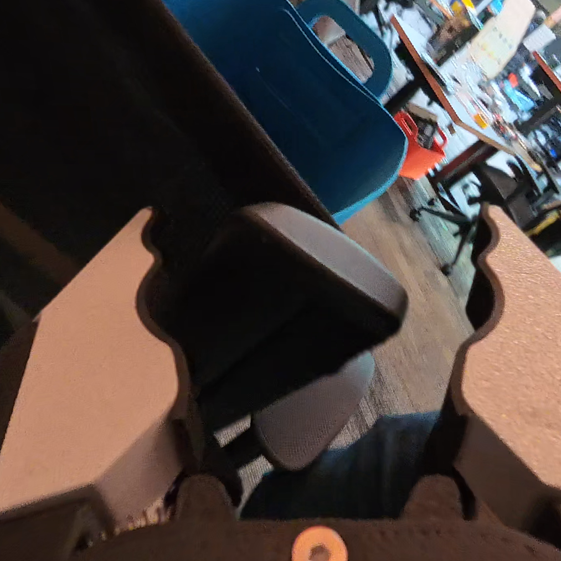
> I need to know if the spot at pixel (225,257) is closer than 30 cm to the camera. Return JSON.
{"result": true}
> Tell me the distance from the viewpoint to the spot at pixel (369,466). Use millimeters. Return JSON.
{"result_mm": 453}
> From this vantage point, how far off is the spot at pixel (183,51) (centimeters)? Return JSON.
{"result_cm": 14.9}
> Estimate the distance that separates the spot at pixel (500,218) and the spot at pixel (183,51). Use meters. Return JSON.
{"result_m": 0.116}
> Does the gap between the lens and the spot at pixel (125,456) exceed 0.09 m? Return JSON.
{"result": false}
